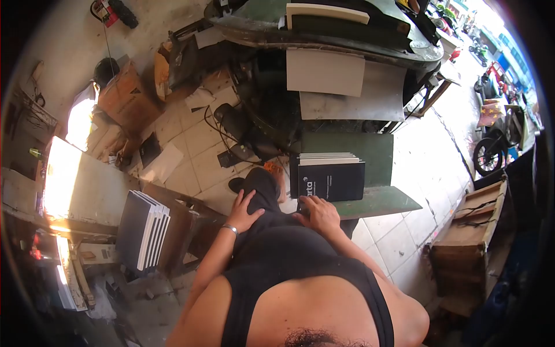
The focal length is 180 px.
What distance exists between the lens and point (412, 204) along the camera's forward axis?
1.668ft

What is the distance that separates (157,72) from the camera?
0.959 m

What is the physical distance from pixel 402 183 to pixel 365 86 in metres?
0.817

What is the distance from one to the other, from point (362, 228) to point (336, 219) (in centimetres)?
66.6

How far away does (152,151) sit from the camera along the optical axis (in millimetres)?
1233

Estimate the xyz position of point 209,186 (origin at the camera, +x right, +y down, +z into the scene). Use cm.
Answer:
(-42.4, 8.7, 115.0)

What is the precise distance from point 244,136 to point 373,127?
83.7 cm

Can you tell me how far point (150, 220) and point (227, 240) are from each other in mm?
262

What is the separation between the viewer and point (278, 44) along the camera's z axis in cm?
42.1

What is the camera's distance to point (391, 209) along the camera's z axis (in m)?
0.513

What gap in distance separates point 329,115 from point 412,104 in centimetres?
116.0

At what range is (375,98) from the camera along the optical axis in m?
0.554

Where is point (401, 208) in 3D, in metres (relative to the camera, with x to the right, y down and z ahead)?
(0.454, 0.124, 0.505)

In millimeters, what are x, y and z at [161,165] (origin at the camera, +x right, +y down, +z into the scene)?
(-875, -67, 1215)

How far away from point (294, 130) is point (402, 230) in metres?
0.958

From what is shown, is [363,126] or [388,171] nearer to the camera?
[388,171]

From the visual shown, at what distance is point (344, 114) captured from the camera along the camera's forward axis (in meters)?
0.582

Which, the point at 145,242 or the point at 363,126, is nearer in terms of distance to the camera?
the point at 145,242

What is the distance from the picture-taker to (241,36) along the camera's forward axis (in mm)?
410

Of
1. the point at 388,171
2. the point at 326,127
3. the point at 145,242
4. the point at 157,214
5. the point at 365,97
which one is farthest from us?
the point at 326,127

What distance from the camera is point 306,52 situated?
0.435 m

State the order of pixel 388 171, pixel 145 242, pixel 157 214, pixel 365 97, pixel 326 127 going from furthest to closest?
pixel 326 127, pixel 388 171, pixel 365 97, pixel 157 214, pixel 145 242
